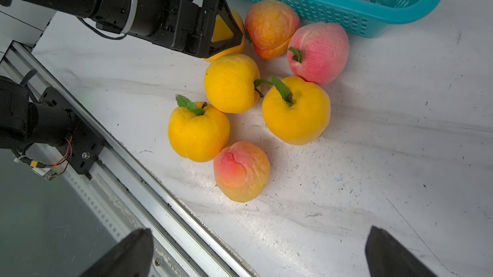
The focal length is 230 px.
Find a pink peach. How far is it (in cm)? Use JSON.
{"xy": [241, 163], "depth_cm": 25.3}
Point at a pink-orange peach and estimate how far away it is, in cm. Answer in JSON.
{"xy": [272, 22], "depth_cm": 28.5}
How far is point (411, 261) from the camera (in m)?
0.072
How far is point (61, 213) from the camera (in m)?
0.393
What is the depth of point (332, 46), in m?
0.251
